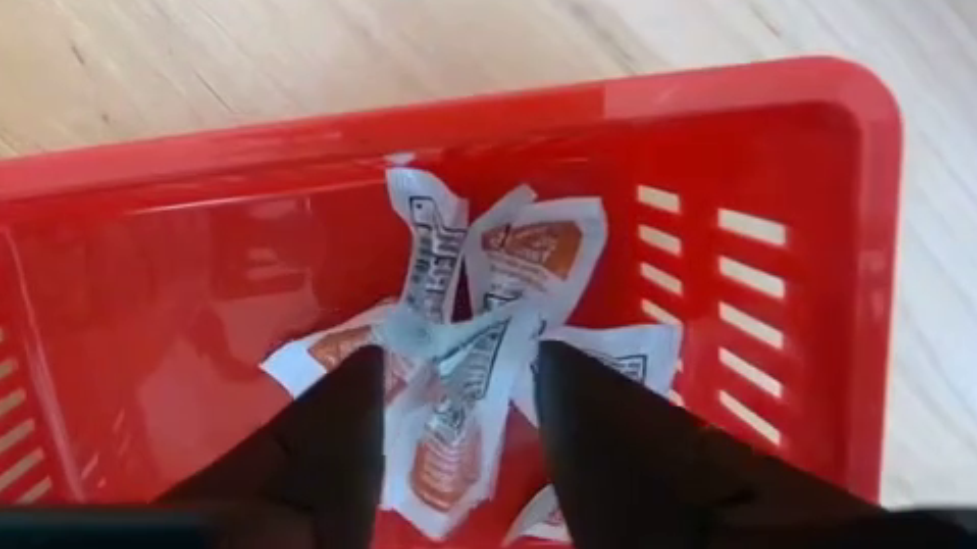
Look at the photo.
move to the red tray at 45,290 in tool frame ... 3.3 in left, 0.0 in up, 1.2 in forward
